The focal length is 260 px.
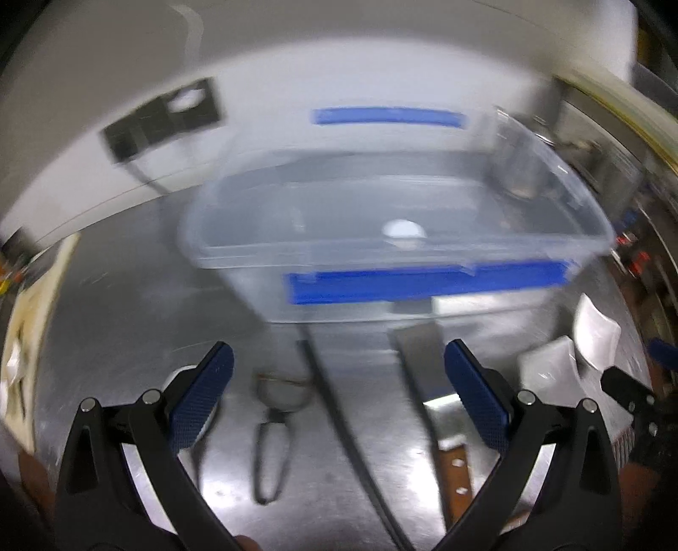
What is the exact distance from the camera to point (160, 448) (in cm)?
4.3

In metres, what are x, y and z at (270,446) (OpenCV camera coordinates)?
(-0.061, 0.157, 0.190)

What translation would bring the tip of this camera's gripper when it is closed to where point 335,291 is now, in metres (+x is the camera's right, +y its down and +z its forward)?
(-0.002, -0.023, 0.027)

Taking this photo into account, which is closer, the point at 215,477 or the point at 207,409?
the point at 207,409

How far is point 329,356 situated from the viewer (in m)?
0.240

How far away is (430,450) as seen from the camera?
0.590 feet

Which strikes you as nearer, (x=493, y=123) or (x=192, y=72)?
(x=192, y=72)

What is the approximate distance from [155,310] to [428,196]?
1.384 feet

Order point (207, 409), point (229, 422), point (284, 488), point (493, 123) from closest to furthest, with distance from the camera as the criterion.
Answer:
point (207, 409) → point (284, 488) → point (229, 422) → point (493, 123)

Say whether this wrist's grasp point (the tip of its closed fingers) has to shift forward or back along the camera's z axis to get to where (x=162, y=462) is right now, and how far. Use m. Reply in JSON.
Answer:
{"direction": "back", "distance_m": 0.091}

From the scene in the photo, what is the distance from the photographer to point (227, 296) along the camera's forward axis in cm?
28.7

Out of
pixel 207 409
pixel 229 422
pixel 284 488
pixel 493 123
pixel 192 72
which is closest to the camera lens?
pixel 207 409

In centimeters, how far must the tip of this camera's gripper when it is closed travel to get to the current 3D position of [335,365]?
11.8

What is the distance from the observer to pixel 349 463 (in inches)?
7.07

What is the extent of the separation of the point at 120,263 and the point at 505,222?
633mm

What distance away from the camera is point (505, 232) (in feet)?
1.049

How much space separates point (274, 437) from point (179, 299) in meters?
0.207

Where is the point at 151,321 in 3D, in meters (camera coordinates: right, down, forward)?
(-0.243, 0.065, 0.270)

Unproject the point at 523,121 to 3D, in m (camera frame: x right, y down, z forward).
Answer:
(0.291, -0.237, 0.284)

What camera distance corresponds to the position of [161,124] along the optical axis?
319 millimetres

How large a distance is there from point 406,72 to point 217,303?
441 millimetres

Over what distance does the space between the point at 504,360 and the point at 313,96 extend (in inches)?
17.54

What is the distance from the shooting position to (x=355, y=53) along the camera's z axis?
0.293 m

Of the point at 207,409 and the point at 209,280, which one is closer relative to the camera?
the point at 207,409

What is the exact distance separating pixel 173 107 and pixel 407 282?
17.55 inches

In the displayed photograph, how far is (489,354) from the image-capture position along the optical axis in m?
0.227

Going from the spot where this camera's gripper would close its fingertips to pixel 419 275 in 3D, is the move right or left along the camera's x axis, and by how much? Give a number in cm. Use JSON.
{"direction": "right", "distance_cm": 4.8}
